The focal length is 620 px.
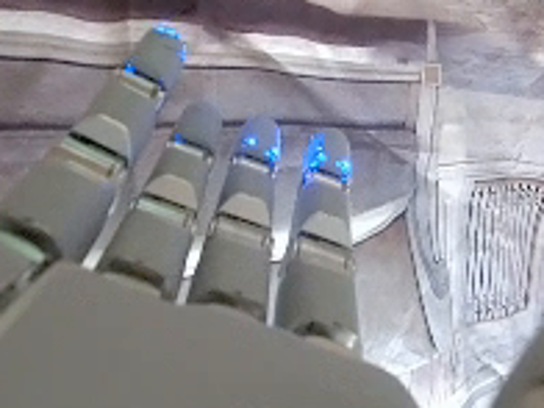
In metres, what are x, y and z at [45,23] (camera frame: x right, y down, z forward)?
(-0.174, -0.129, 0.474)

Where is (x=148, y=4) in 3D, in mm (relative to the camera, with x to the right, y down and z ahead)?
(-104, -157, 518)

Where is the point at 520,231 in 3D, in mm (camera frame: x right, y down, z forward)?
(336, 33, 835)

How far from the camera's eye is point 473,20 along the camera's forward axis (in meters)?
0.74

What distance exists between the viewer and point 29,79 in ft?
1.54

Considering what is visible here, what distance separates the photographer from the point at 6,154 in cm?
46.1

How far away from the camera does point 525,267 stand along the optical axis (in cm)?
85.4

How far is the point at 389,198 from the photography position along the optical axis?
2.261 feet

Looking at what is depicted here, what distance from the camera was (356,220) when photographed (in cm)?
65.0

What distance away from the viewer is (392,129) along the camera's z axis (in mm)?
697

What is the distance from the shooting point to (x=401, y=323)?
2.302 ft

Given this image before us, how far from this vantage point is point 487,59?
762 millimetres
